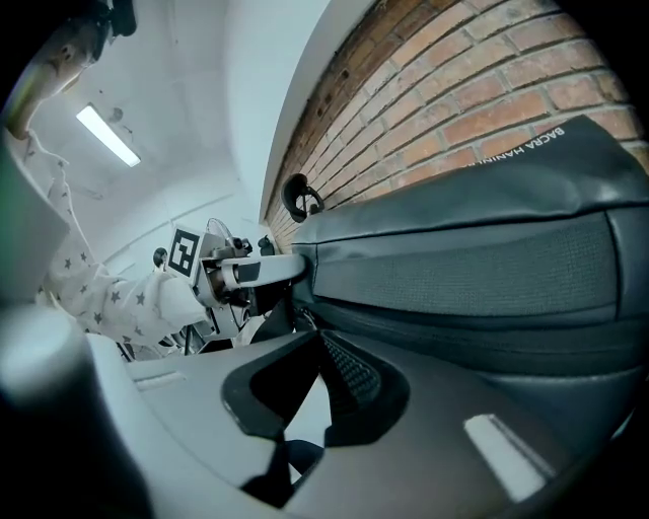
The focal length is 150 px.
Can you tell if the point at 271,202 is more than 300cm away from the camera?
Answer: no
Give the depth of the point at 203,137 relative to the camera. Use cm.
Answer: 168.4cm
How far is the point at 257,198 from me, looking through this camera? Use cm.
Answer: 156.3cm
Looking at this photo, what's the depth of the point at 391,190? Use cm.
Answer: 41.4cm
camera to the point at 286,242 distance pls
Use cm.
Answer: 188.4cm
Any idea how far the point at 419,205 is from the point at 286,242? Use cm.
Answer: 188.6cm
